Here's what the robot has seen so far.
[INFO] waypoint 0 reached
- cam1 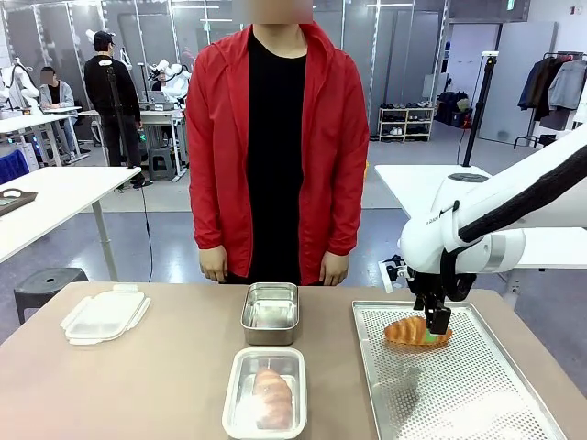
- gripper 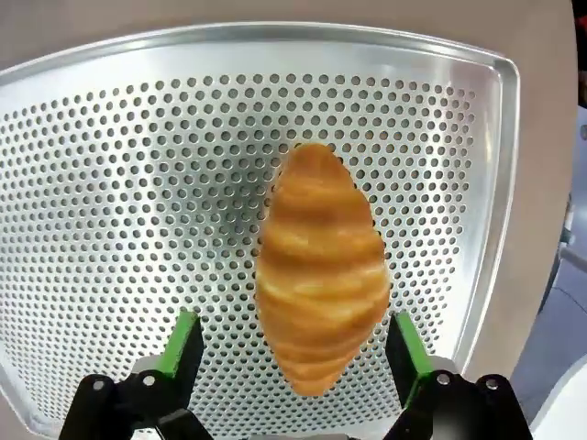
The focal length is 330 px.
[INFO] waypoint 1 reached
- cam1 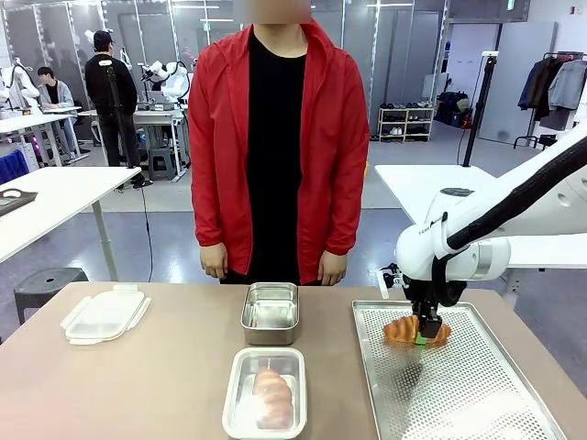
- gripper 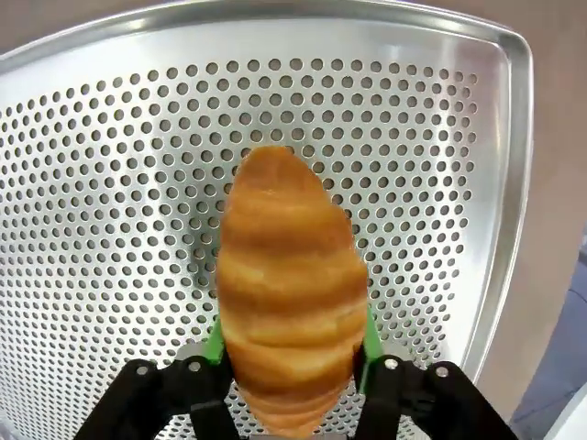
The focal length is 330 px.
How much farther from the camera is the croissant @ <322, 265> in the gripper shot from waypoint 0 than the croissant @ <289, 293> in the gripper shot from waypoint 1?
40 millimetres

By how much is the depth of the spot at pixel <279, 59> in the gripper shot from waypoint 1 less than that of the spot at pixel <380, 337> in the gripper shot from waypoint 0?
94 millimetres

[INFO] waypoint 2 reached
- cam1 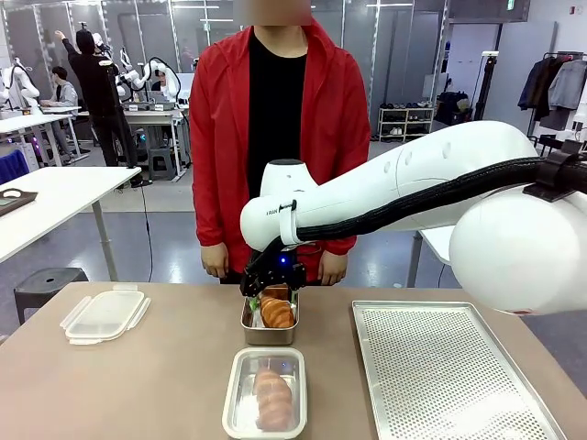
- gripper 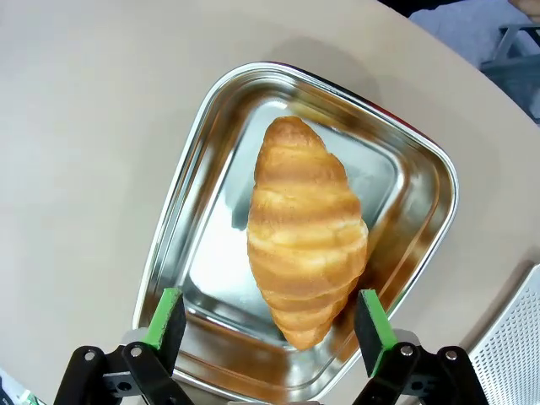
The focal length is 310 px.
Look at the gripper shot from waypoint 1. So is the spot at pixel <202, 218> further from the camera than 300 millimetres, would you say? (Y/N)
N

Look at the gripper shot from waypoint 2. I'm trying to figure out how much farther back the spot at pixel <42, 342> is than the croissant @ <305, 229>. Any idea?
~114 millimetres

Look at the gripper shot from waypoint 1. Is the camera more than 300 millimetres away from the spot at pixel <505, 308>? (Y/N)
N

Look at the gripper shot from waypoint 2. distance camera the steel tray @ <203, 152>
~143 millimetres

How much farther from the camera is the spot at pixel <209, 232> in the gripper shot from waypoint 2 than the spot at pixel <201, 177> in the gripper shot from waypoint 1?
64 millimetres

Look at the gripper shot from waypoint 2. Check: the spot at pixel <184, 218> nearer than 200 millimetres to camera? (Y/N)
Y

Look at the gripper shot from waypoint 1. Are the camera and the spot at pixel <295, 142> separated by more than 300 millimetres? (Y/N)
N

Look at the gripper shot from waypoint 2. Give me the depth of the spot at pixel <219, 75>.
~168 millimetres

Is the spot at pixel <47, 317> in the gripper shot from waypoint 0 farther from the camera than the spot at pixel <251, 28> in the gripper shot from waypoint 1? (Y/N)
Y

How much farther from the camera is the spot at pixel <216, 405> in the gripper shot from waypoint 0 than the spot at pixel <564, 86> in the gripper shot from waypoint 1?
84 millimetres

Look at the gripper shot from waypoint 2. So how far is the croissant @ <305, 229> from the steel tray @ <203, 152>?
~62 millimetres

